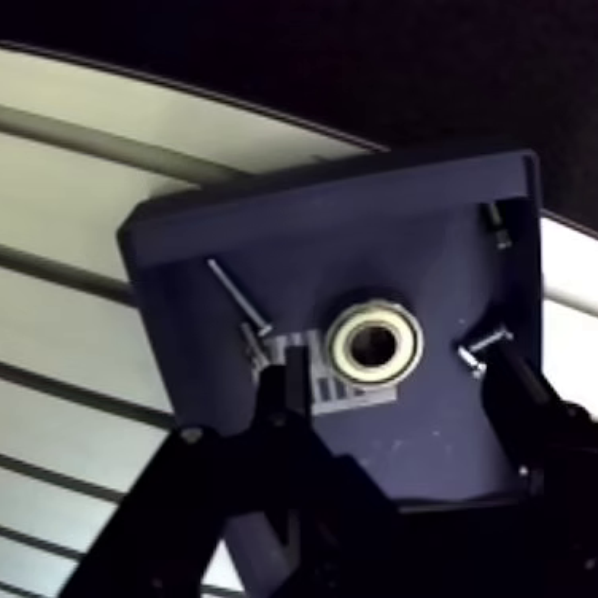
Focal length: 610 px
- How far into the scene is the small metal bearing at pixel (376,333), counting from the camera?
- 212mm
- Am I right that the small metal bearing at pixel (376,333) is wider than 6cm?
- no
